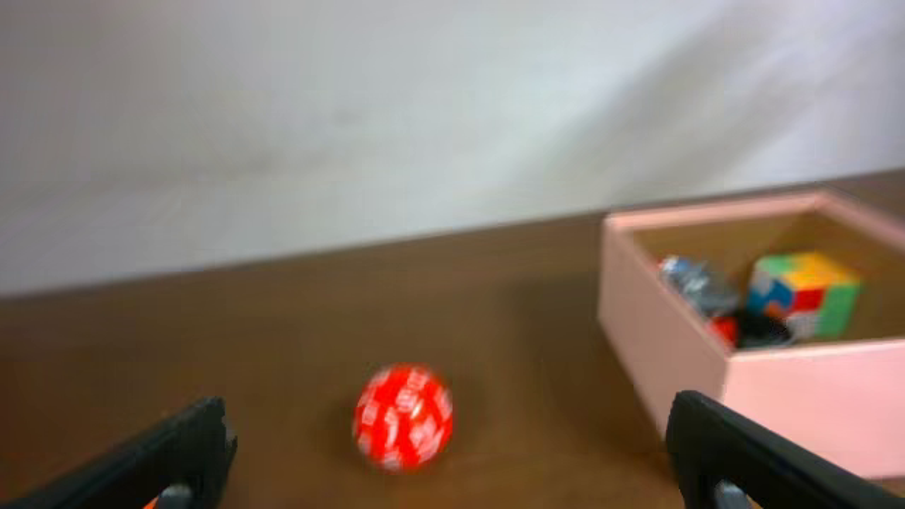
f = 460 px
Query: Estimate the straight-line distance from the gripper tips to the little multi-coloured puzzle cube at (806,289). Measure in centimetres.
Result: 37.9
